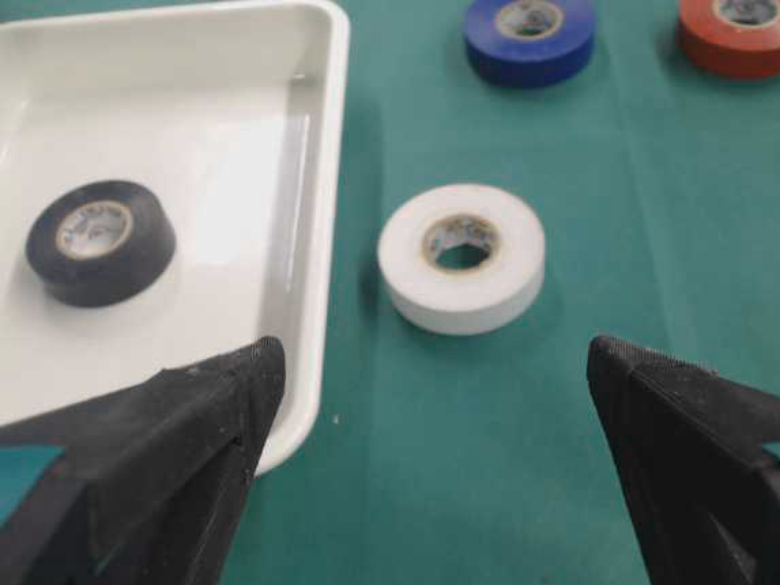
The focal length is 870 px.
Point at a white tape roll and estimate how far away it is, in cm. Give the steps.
Pixel: (467, 299)
Edges: (379, 259), (543, 259)
Size in pixels = 543 - 379 = 164 px
Physical size ~ 7.4 cm
Depth = focal length * physical size / size in pixels = 870 * 7.4 / 164 = 39.3 cm
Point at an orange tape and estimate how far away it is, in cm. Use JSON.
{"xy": [742, 40], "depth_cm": 46.0}
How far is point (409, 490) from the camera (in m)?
0.348
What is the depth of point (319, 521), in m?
0.343
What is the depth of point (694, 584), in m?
0.124
